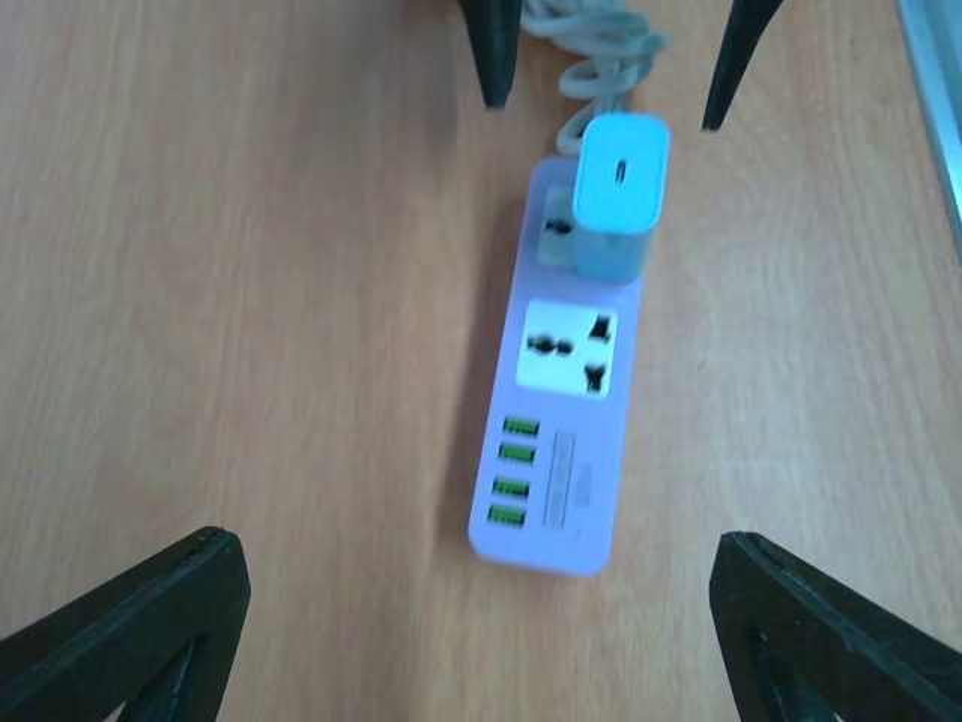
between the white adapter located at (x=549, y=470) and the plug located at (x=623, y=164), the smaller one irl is the plug.
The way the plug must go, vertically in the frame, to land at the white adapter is down.
